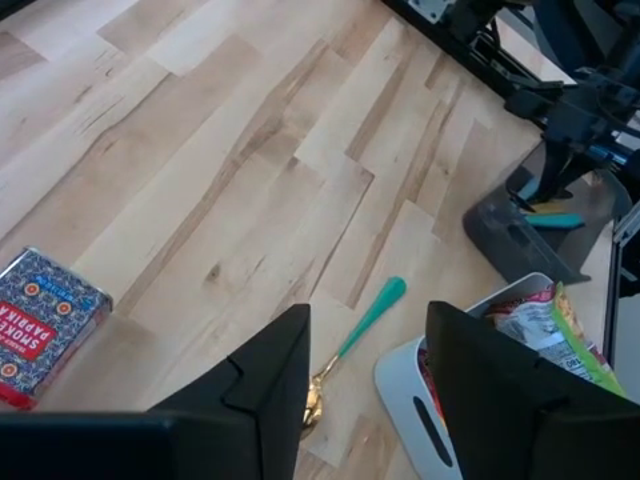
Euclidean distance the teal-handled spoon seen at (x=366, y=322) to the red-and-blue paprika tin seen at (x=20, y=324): 270 mm
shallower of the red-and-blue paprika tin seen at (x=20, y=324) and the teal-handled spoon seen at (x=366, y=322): the red-and-blue paprika tin
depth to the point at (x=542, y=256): 452 mm
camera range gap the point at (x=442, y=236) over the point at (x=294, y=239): 76 mm
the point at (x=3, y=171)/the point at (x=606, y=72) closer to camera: the point at (x=3, y=171)
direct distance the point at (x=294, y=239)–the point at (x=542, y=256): 265 mm
